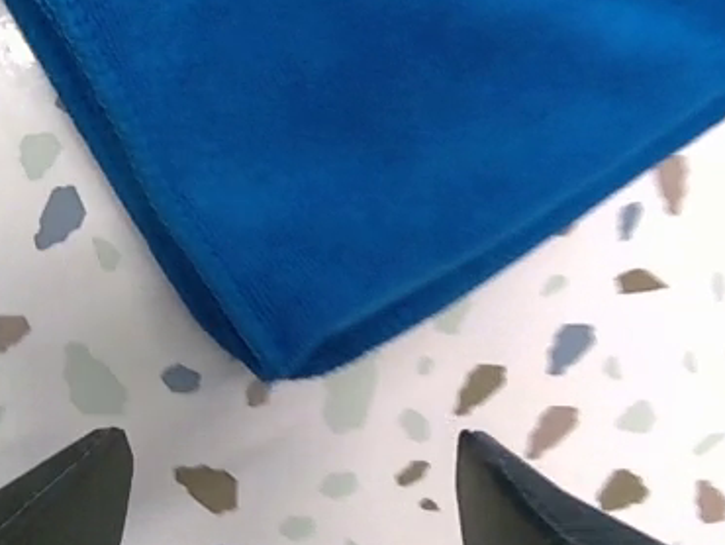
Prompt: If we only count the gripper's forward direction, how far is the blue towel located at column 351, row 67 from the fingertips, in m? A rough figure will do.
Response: 0.09 meters more.

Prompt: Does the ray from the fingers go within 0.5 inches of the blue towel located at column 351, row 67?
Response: No

